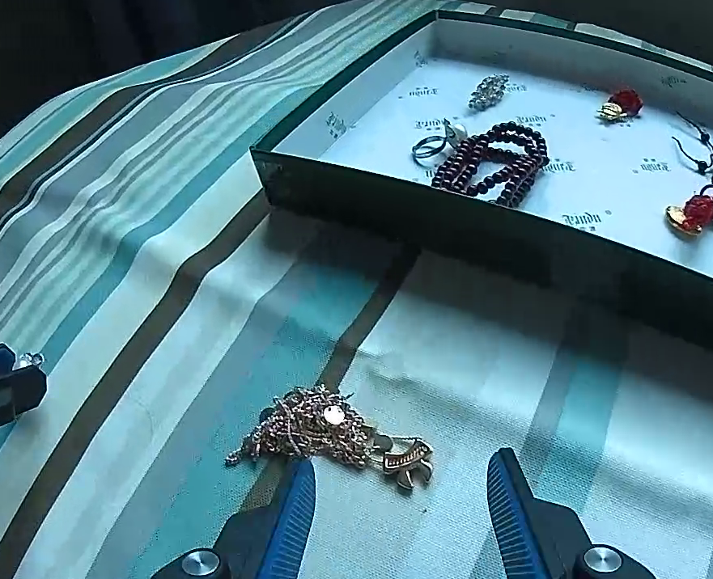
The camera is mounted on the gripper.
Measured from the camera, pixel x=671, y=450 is 13.6 cm away.
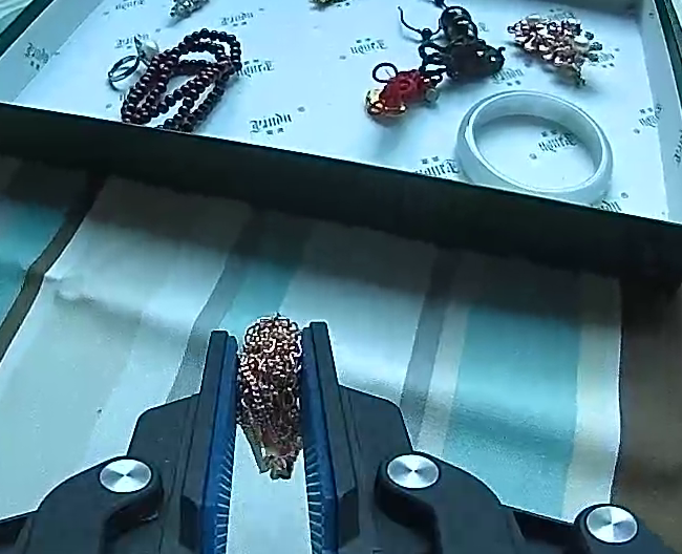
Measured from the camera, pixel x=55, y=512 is 6.8 cm away.
